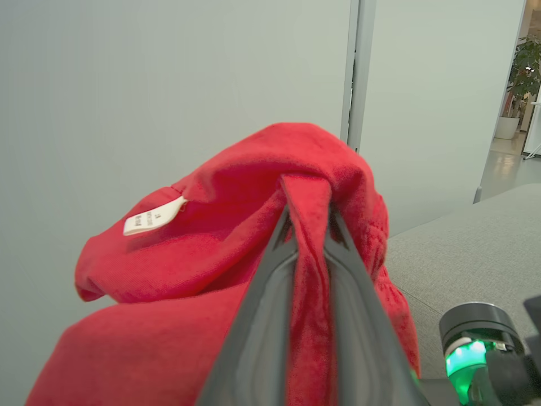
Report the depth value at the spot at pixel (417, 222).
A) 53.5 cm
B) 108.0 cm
B) 108.0 cm

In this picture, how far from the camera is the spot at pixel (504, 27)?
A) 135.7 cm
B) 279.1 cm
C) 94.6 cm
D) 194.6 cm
C) 94.6 cm

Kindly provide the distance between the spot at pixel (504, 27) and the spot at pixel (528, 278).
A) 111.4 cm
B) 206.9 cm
A) 111.4 cm

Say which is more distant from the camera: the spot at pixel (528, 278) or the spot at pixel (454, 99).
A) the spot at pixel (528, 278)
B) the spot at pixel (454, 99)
B) the spot at pixel (454, 99)

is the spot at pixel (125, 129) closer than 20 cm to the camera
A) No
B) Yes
A) No

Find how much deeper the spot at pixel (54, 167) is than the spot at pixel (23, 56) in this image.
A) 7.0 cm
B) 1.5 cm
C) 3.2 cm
A) 7.0 cm

